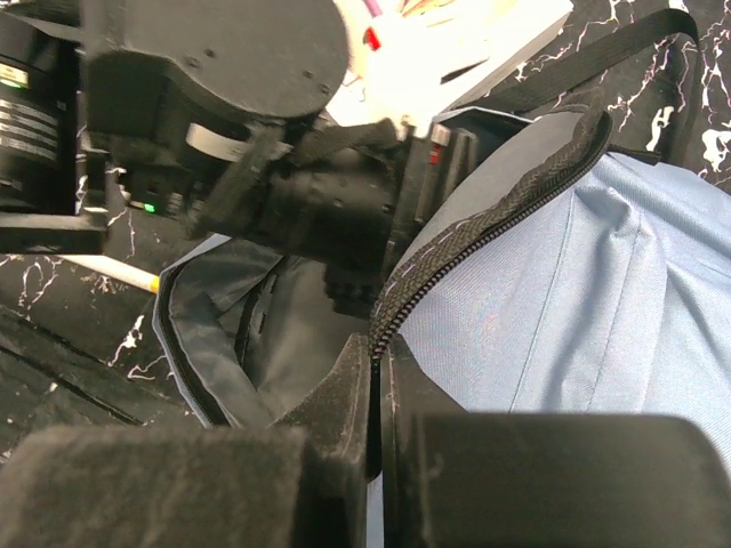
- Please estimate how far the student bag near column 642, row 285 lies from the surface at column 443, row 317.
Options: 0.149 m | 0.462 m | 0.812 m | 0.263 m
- 0.149 m
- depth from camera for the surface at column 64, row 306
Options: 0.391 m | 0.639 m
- 0.391 m
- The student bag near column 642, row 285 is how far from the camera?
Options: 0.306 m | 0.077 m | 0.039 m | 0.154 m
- 0.306 m
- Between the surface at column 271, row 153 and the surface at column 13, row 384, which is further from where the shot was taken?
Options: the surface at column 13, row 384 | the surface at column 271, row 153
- the surface at column 13, row 384
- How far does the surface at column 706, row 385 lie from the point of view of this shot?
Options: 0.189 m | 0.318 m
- 0.318 m
